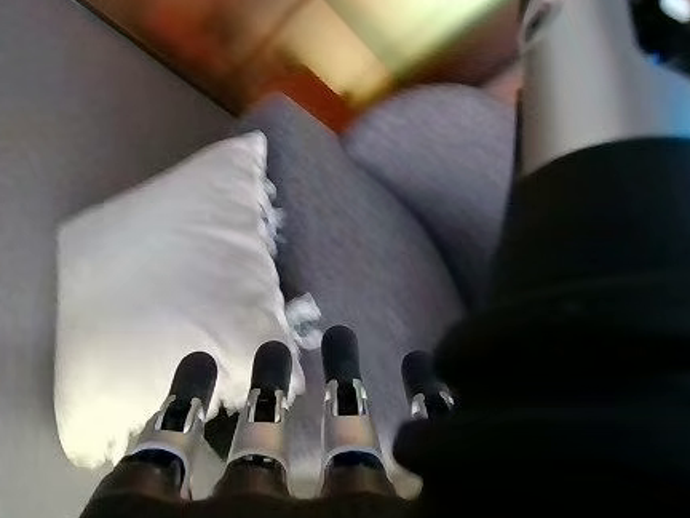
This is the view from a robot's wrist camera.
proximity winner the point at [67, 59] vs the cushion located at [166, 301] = cushion located at [166, 301]
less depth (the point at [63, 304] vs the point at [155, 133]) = point at [63, 304]
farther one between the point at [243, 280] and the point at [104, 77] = point at [104, 77]
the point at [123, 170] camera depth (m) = 1.036
